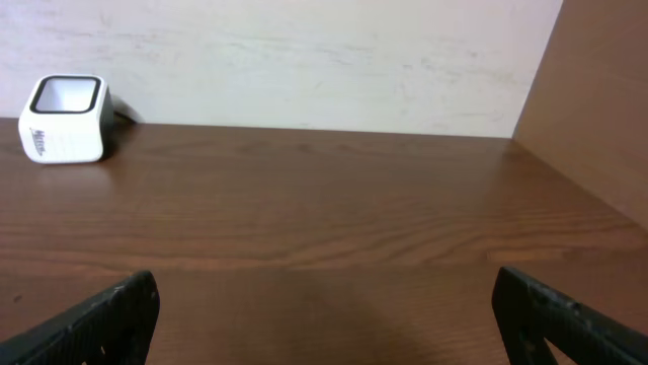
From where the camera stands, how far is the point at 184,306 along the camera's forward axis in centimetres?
26.9

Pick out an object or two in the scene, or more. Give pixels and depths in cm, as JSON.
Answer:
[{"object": "brown wall panel", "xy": [597, 91], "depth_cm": 50.7}, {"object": "white scanner", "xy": [66, 120], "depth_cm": 40.9}]

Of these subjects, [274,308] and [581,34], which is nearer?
[274,308]

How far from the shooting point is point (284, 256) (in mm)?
331

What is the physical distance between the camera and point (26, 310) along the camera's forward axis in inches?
9.95

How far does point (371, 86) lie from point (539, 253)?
36.8 cm

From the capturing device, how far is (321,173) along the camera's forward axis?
481mm

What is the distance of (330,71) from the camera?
56.5 cm

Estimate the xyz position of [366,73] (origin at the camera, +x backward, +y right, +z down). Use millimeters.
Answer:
(-575, 79, -188)

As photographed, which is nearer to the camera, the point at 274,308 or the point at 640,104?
the point at 274,308

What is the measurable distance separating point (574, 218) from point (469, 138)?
26.0cm

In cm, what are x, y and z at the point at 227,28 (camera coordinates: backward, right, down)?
(-50.9, -14.6, -23.7)

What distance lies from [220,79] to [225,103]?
0.138 ft

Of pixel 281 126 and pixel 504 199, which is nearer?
pixel 504 199

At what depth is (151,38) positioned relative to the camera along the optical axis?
1.647ft

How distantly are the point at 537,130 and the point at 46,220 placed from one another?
2.510 feet

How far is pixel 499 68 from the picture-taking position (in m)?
0.602

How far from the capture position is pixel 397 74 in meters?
0.583
